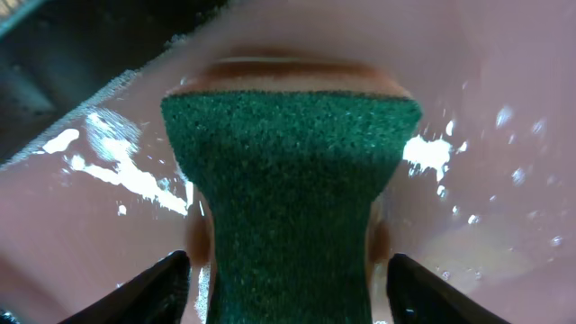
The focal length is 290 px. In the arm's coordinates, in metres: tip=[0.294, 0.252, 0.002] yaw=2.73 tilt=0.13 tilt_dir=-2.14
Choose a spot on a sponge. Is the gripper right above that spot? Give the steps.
Sponge: pixel (289, 156)
Spot straight below the gripper: (286, 266)
Offset right in the picture ≈ -0.001 m
Offset up in the picture ≈ 0.041 m
Picture right, in the arm's axes = (cos(yaw), sin(yaw)) = (cos(2.73), sin(2.73)) = (-0.916, 0.400)
Picture up, in the arm's axes = (-sin(yaw), cos(yaw)) = (-0.400, -0.916)
Move = offset right · picture right + offset up · picture up = -0.001 · (-0.916, 0.400) + 0.041 · (-0.400, -0.916) = (-0.015, -0.038) m
Goal = tip + move = (0.294, 0.252) + (-0.015, -0.038) = (0.279, 0.214) m
Distance to move = √((-0.015)² + (-0.038)²) = 0.041 m
Lined up (within 0.02 m)? 0.041 ≥ 0.02, so no
